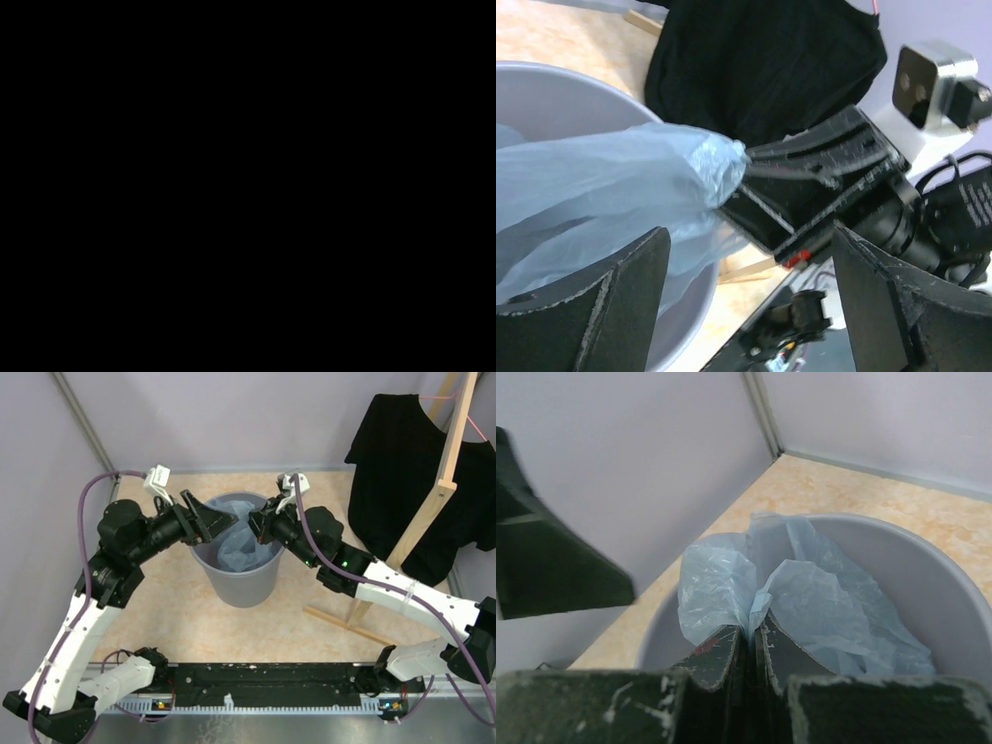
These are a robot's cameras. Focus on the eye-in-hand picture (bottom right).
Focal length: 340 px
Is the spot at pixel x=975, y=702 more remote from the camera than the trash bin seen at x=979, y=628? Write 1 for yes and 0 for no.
0
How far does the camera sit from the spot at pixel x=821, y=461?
Approx. 78.1 centimetres.
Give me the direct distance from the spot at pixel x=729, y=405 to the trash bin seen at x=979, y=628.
Approx. 70.3 centimetres.
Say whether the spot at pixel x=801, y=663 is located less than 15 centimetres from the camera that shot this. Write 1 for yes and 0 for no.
1
